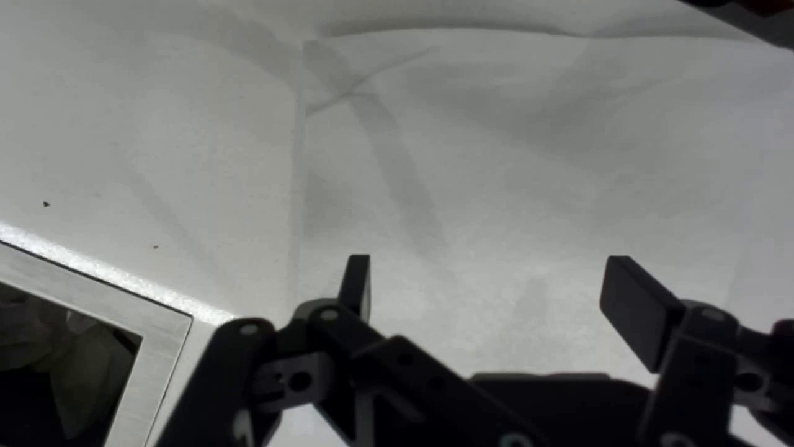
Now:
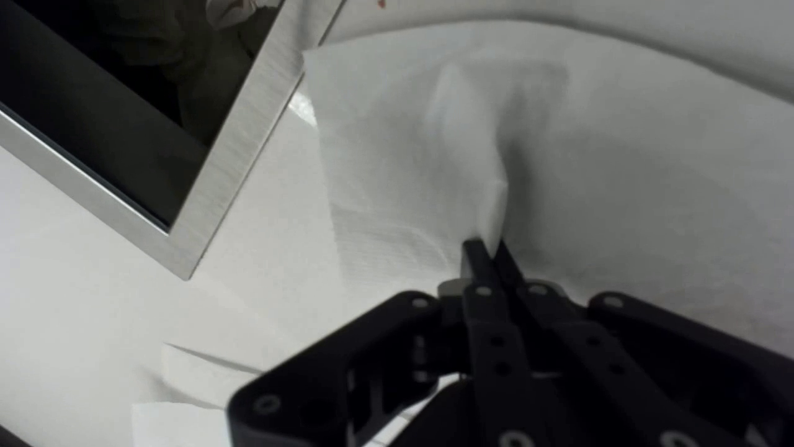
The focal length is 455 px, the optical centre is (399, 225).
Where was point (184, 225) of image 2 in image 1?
out of view
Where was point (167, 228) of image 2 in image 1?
out of view
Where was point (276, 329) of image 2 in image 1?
out of view
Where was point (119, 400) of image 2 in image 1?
out of view
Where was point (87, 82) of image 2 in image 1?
out of view
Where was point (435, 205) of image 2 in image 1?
out of view
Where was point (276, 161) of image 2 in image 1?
out of view
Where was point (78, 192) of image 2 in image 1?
out of view
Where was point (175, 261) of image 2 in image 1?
out of view
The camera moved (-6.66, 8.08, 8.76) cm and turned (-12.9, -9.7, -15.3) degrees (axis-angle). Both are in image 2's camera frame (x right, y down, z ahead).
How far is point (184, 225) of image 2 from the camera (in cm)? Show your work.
Match in image 1: out of view, so can't triangulate
Depth by eye ≈ 19.7 cm
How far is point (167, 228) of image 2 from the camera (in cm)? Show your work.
Match in image 1: out of view, so can't triangulate
Depth by eye ≈ 20.2 cm
